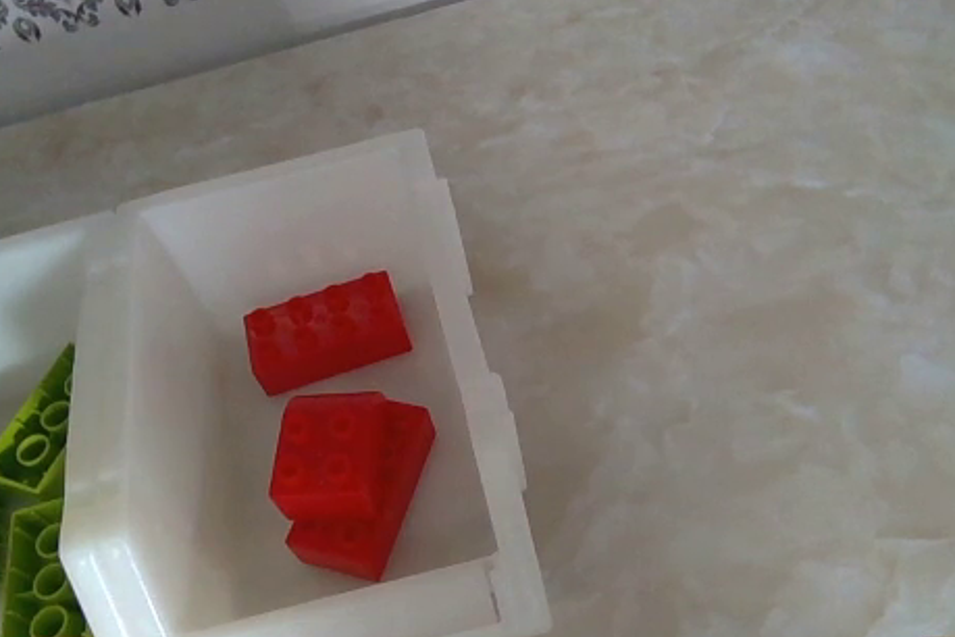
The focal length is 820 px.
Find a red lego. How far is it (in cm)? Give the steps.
Position in the image: (342, 327)
Opposite edges: (250, 357), (398, 309)
Apparent span = √((398 - 250)² + (357 - 309)²) = 156 px
Physical span ≈ 6.3 cm
Depth = focal length · physical span / apparent span = 820 · 6.3 / 156 = 33.1 cm
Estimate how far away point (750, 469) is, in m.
0.30
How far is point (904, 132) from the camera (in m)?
0.38
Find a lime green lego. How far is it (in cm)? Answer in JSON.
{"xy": [28, 459], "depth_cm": 32.0}
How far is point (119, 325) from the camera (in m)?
0.27
